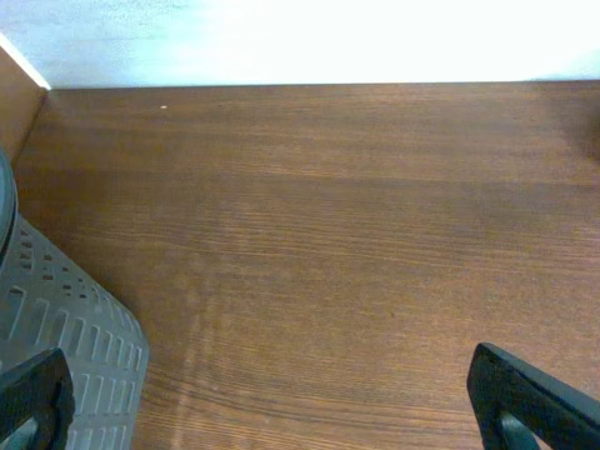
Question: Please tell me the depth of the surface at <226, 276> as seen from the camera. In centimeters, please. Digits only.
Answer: 45.9

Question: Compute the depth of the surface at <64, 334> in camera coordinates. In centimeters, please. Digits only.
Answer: 25.4

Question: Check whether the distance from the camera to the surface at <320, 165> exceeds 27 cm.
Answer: yes

